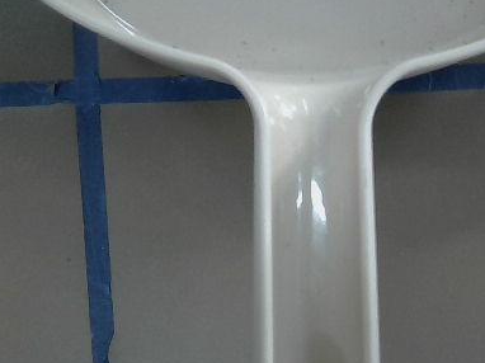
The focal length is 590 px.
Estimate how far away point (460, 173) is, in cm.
23.6
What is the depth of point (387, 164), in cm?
23.7
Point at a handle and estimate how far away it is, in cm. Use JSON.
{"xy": [316, 260], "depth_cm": 15.1}
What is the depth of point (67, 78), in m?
0.24
